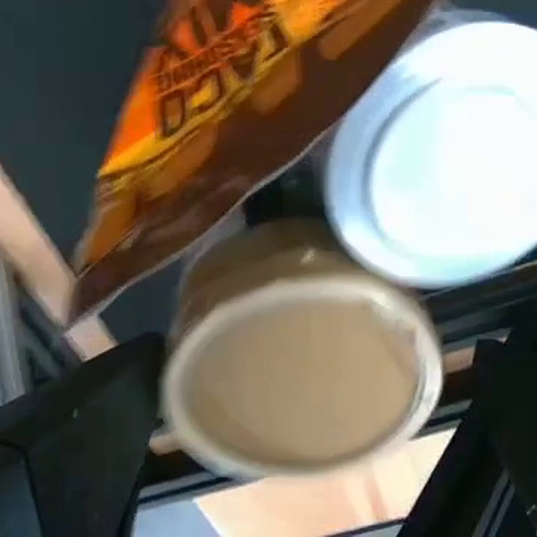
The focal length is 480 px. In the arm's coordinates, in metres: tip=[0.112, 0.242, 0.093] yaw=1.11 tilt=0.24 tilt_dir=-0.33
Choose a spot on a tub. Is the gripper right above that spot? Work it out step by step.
Tub: pixel (299, 372)
Spot straight below the gripper: (324, 353)
Gap right in the image: about -0.006 m
Gap up in the image: about -0.002 m
Image right, in the arm's axes = (cos(yaw), sin(yaw)) = (cos(1.11), sin(1.11)) = (0.445, 0.896)
Image up, in the arm's axes = (-sin(yaw), cos(yaw)) = (-0.896, 0.445)
Move = gap right * image right + gap up * image up = -0.006 * (0.445, 0.896) + (-0.002) * (-0.896, 0.445) = (-0.001, -0.006) m
Goal = tip + move = (0.112, 0.242) + (-0.001, -0.006) = (0.111, 0.236) m
Distance to move = sqrt((-0.001)^2 + (-0.006)^2) = 0.006 m
Lined up (within 0.02 m)? 0.006 < 0.02, so yes
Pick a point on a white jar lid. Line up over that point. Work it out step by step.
White jar lid: pixel (464, 142)
Spot straight below the gripper: (324, 353)
Gap right in the image: about 0.022 m
Gap up in the image: about 0.048 m
Image right, in the arm's axes = (cos(yaw), sin(yaw)) = (cos(1.11), sin(1.11)) = (0.445, 0.896)
Image up, in the arm's axes = (-sin(yaw), cos(yaw)) = (-0.896, 0.445)
Move = gap right * image right + gap up * image up = 0.022 * (0.445, 0.896) + 0.048 * (-0.896, 0.445) = (-0.033, 0.041) m
Goal = tip + move = (0.112, 0.242) + (-0.033, 0.041) = (0.079, 0.283) m
Distance to move = sqrt((-0.033)^2 + 0.041^2) = 0.053 m
Lined up before the move (within 0.02 m)? 0.053 >= 0.02, so no
